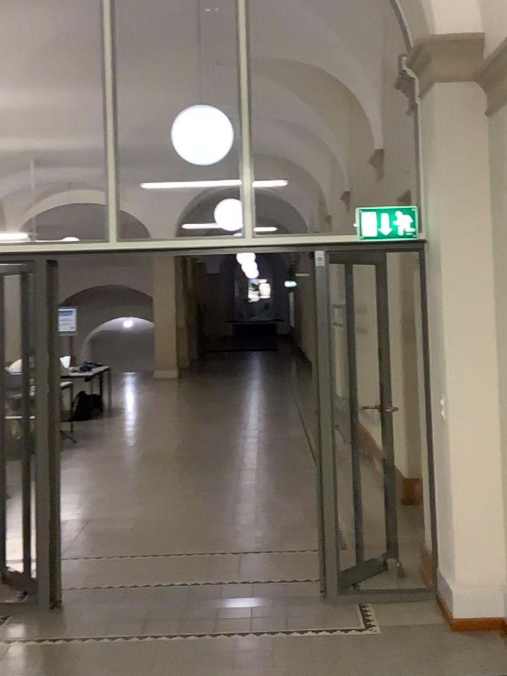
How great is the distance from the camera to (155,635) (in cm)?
501

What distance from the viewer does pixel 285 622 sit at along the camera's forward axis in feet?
16.8

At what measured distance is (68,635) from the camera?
5.05 meters

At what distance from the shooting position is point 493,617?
5022 millimetres

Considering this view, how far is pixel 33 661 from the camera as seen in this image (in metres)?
4.77
